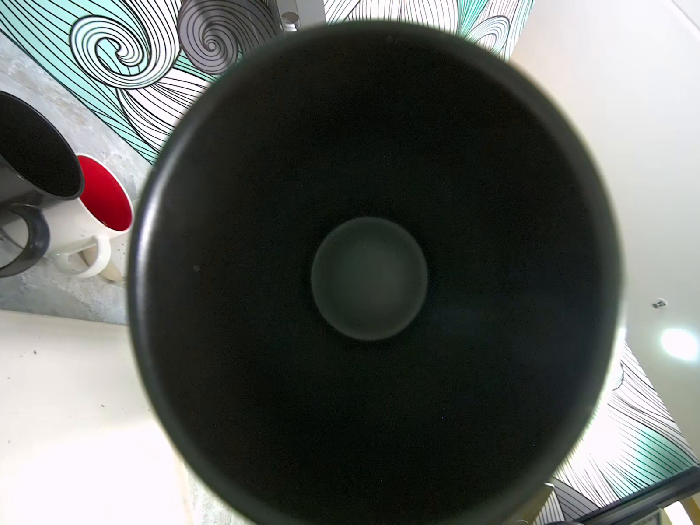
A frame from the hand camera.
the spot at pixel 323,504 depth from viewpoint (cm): 6.1
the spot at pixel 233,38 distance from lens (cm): 52.7
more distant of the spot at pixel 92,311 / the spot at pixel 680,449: spot at pixel 680,449
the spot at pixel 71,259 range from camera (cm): 32.2
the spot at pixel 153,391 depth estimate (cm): 6.0
